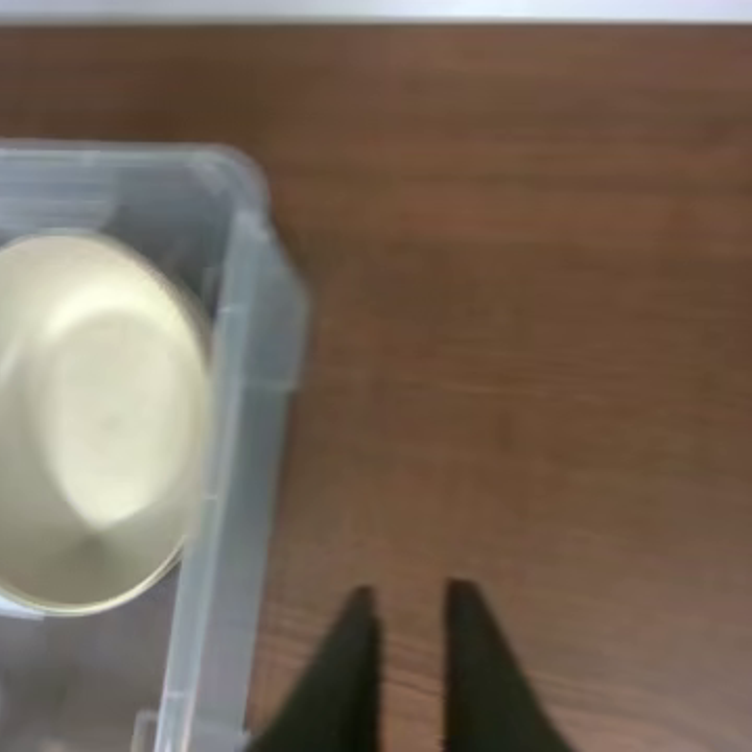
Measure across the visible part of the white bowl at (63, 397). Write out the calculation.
Physical size ≈ 20.5 cm
Opposite edges: (44, 611), (82, 234)
Apparent size = √((82 − 44)² + (611 − 234)²) = 379 px
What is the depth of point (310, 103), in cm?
45.9
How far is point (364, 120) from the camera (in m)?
0.450
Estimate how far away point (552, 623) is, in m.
0.377
